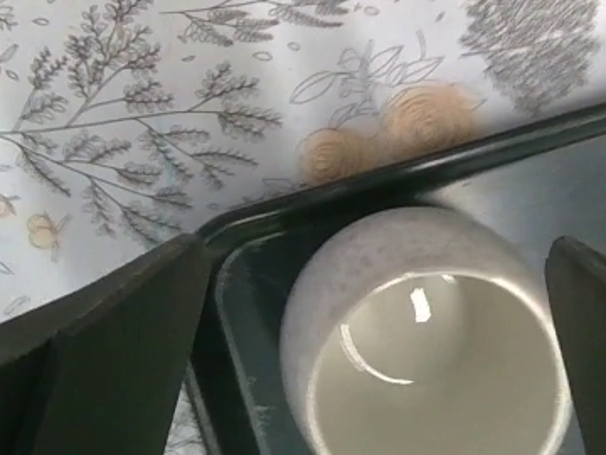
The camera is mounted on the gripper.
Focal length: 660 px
Is the spot at pixel (534, 300) further back in the scene than the spot at pixel (68, 292)? Yes or no? No.
Estimate, in the real 3D scene, the distance from the spot at pixel (68, 292) to the spot at pixel (534, 300). [centimeters] 18.6 cm.
How far off is the spot at pixel (583, 54) from whoever took this picture? [centimeters] 25.8 cm.
If I'm looking through this camera, how far away is the spot at pixel (276, 91)? [centimeters] 26.5 cm.
Give me the depth of the spot at pixel (192, 22). [centimeters] 26.2 cm.
